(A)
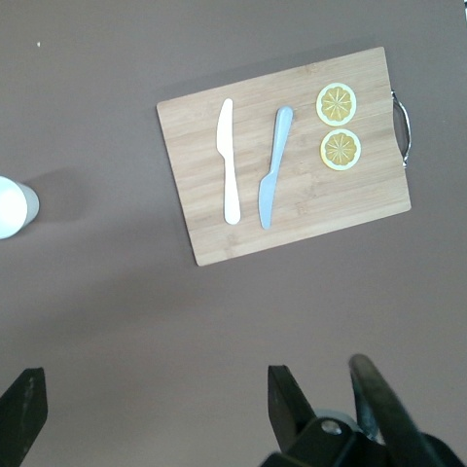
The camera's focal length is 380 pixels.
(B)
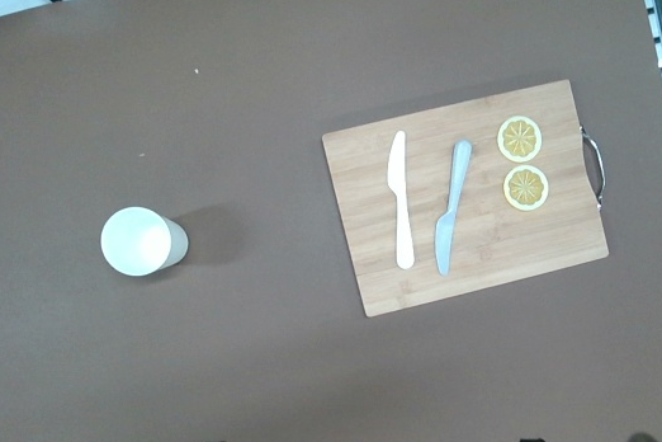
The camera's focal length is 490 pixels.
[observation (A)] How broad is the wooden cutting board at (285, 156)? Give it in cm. 32.2 cm
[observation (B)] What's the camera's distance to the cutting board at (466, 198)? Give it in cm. 62.6 cm
